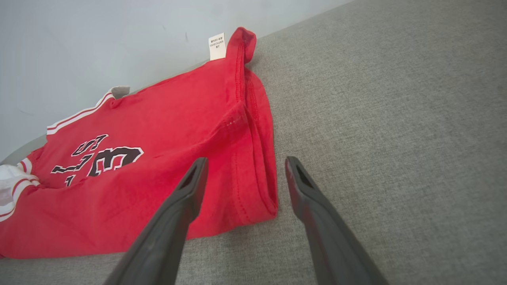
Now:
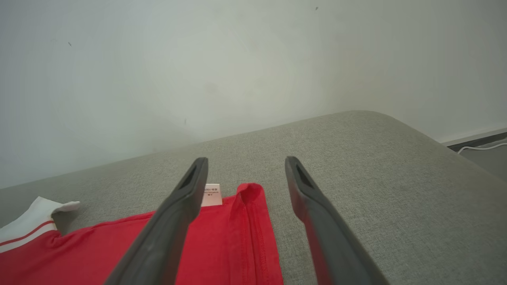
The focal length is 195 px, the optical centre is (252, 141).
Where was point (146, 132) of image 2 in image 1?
[144, 55]
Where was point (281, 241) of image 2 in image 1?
[317, 177]
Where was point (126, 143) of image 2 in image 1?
[126, 72]
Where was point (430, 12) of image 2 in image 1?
out of view
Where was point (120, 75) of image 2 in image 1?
out of view
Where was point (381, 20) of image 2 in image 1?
out of view
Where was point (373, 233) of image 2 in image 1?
[466, 161]
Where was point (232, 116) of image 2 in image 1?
[242, 18]
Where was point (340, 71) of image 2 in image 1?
out of view
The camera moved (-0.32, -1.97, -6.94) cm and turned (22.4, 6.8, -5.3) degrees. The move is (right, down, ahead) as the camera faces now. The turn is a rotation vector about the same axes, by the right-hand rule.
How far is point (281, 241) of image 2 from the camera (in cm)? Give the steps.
In image 1: (317, 177)
Lens distortion: small
Corrected for the turn = (317, 177) rotated by (-22.4, -6.8, 5.3) degrees = (293, 270)
Disparity in y = 270 - 241 = 29 px
Pixels from centre = 270 - 141 = 129 px
Depth = (focal length * move down - pixels from centre * move ahead) / disparity = (195 * (-1.97) - 129 * (-6.94)) / 29 = (-384.15 - (-895.26)) / 29 = 511.11 / 29 = 17.6 cm
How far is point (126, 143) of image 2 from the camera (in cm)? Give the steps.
In image 1: (126, 72)
Lens distortion: small
Corrected for the turn = (126, 72) rotated by (-22.4, -6.8, 5.3) degrees = (105, 136)
Disparity in x = 105 - 126 = -21 px
Pixels from centre = 105 - 252 = -147 px
Depth = (focal length * move right - pixels from centre * move ahead) / disparity = (195 * (-0.32) - (-147) * (-6.94)) / (-21) = (-62.4 - 1020.18) / (-21) = -1082.58 / (-21) = 51.6 cm
